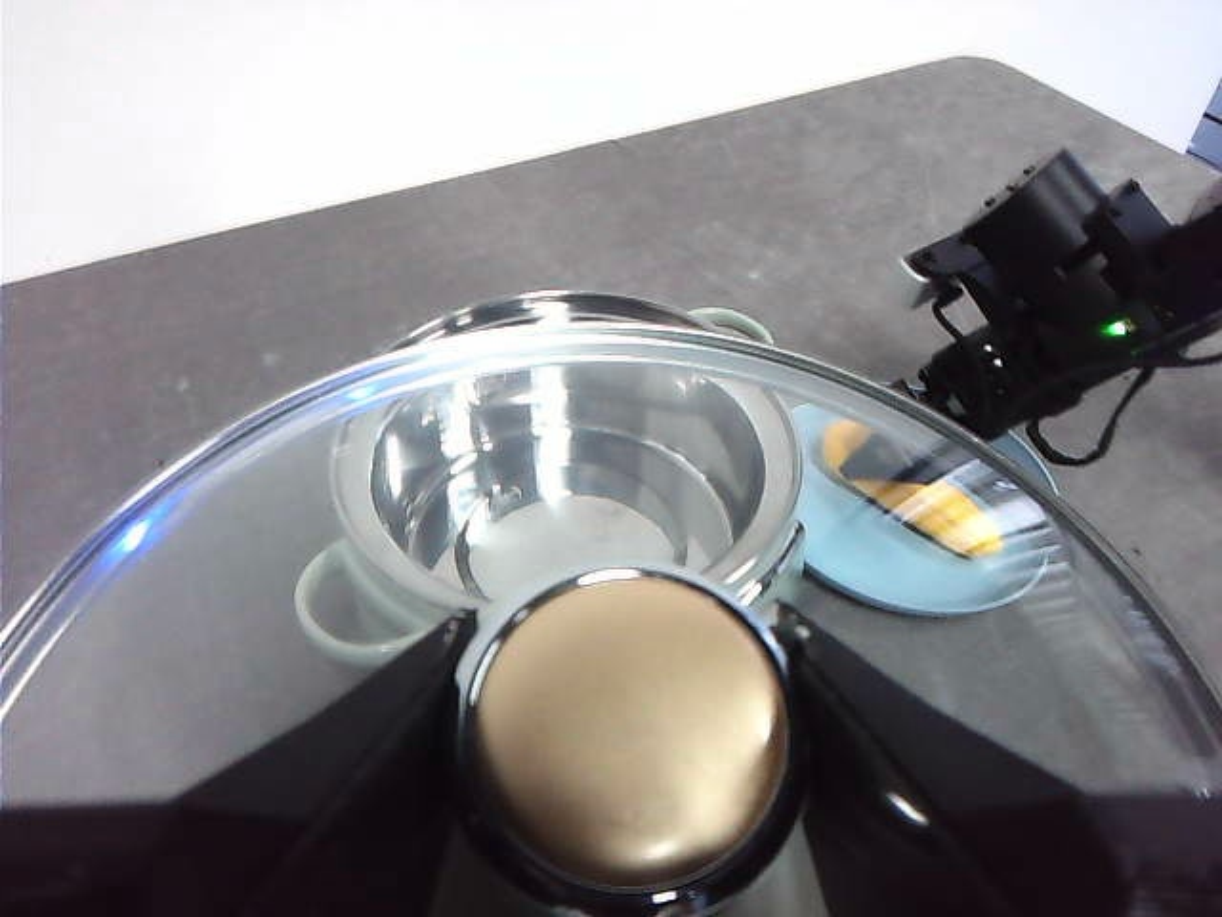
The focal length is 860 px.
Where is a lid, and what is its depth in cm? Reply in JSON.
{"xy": [218, 631], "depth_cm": 49.3}
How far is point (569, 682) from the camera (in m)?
0.101
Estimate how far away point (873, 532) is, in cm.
56.6
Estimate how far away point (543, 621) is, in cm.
10.6
